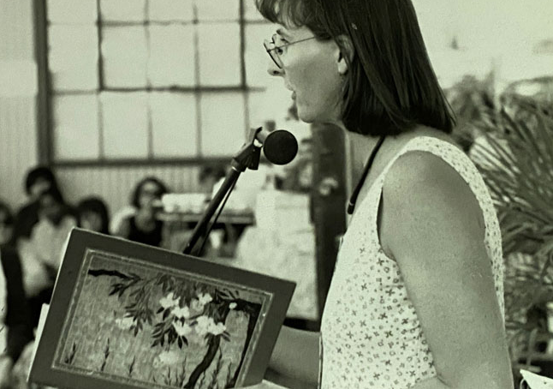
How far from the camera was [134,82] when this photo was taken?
5.63 meters

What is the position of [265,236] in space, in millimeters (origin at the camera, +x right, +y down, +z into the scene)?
(-43, 165, 3870)

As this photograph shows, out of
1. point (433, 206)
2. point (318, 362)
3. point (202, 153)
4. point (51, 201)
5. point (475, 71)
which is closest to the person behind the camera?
point (433, 206)

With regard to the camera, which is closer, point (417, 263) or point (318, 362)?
point (417, 263)

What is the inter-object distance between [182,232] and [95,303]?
3031 mm

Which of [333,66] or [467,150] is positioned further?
[467,150]

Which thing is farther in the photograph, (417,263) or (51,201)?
(51,201)

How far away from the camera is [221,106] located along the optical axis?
5.60 meters

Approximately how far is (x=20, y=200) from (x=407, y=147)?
4230mm

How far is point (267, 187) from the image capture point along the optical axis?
12.7 ft

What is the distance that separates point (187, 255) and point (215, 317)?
0.10 meters

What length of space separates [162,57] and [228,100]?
458mm

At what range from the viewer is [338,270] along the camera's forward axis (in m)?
1.29

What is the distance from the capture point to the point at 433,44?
3462 millimetres

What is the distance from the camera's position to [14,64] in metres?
5.69

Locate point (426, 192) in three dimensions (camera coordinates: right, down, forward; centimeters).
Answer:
(18, 0, 114)

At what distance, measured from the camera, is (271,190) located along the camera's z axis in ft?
12.6

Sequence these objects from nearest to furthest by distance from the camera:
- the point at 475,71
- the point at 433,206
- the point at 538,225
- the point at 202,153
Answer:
the point at 433,206, the point at 538,225, the point at 475,71, the point at 202,153

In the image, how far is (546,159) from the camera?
2.52 meters

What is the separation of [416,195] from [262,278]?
0.85 feet

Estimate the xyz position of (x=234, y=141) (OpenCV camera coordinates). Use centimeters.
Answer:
(-24, -30, 561)

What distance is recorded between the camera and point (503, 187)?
2524 mm

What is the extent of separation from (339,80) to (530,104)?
159cm
